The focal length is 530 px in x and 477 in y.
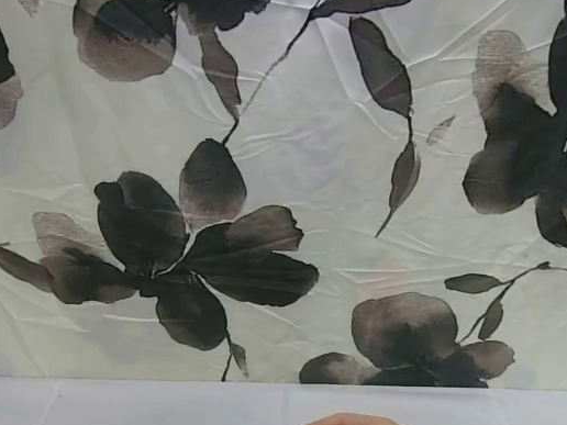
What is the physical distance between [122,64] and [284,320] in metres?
0.33

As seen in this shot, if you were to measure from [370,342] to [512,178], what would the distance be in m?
0.25

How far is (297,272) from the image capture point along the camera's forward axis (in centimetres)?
56.3

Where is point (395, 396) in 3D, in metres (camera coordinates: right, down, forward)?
(0.133, 0.244, 0.618)

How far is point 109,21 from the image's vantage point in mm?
446

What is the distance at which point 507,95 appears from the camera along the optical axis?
1.617ft

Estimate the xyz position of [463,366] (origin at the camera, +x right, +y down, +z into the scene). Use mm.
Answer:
(218, 208, 636)

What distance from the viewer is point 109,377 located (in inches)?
24.29

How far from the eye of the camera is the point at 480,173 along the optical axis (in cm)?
52.1

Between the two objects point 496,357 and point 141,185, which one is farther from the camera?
point 496,357

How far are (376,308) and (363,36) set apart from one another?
12.29 inches

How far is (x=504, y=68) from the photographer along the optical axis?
0.48 metres

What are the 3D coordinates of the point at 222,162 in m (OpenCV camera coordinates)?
(-0.058, -0.052, 0.508)

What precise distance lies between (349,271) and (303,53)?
247 millimetres

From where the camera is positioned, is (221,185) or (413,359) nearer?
(221,185)

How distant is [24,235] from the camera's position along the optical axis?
537mm

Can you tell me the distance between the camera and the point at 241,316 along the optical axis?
589 millimetres

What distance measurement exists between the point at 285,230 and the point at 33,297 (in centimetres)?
28.7

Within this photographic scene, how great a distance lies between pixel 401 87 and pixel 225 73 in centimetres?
15.3

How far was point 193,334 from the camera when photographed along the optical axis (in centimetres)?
59.6

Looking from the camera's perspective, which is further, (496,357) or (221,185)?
(496,357)
